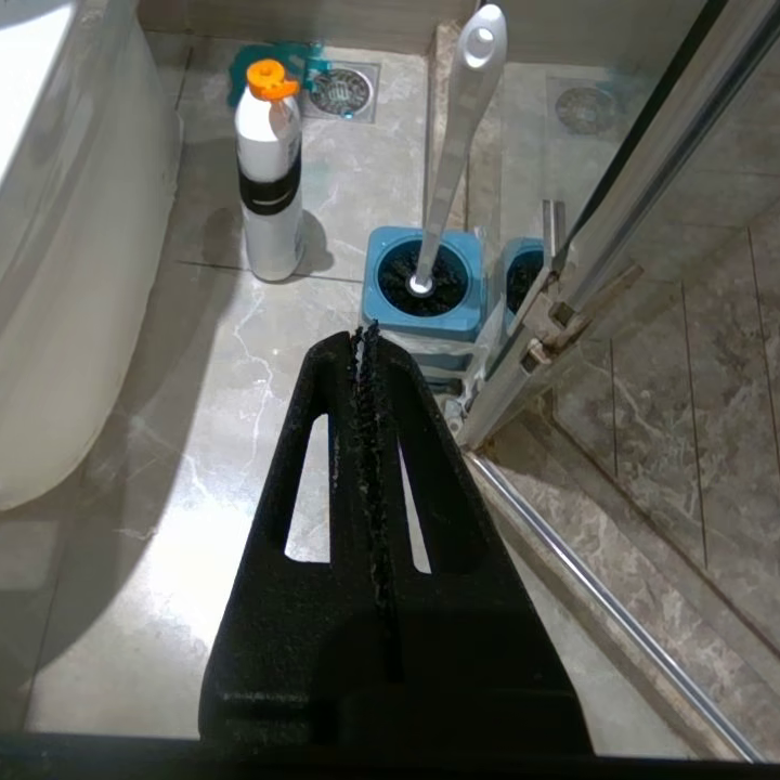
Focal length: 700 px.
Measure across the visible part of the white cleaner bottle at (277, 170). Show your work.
Actual size ≈ 5.9 cm
Endpoints: (239, 171), (300, 170)
Size in pixels = sqrt((300 - 239)^2 + (171 - 170)^2) = 61 px
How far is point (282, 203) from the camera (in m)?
0.684
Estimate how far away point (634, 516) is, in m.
0.656
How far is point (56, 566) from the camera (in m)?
0.686
